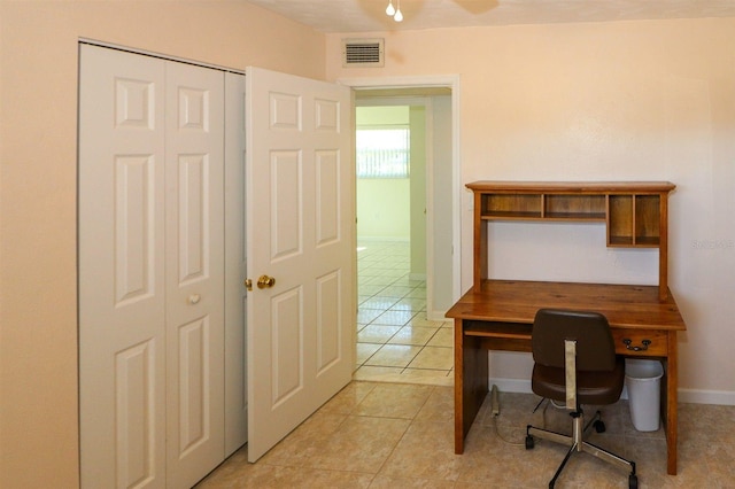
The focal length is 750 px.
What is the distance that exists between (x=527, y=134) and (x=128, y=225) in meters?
2.50

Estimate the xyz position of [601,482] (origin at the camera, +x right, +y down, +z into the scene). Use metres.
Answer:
(1.03, 1.05, 3.33)

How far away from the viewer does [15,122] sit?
7.63 ft

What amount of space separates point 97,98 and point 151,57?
1.25 ft

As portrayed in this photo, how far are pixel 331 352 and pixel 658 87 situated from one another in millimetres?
2403

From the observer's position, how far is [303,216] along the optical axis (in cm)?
399

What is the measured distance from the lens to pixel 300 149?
3902 mm

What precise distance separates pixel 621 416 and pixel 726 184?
1422 millimetres

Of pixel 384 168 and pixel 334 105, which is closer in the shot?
pixel 334 105

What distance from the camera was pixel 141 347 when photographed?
2969 millimetres

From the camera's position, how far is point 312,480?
339 cm

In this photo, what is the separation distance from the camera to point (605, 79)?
430cm

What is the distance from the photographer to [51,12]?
8.00 ft

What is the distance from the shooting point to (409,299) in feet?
24.8

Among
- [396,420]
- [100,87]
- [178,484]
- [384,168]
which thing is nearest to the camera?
[100,87]

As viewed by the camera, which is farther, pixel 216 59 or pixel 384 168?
pixel 384 168

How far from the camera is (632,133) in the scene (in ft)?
14.1

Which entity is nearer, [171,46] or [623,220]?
[171,46]

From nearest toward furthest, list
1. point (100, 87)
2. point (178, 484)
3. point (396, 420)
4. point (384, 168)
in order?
point (100, 87) < point (178, 484) < point (396, 420) < point (384, 168)

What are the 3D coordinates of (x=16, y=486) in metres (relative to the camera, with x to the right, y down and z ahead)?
(-1.12, 0.77, 2.40)

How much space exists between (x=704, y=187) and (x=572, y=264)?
2.76 ft

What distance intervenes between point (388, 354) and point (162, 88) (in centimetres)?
298

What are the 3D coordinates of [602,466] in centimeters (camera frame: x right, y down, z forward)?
(109, 103, 348)
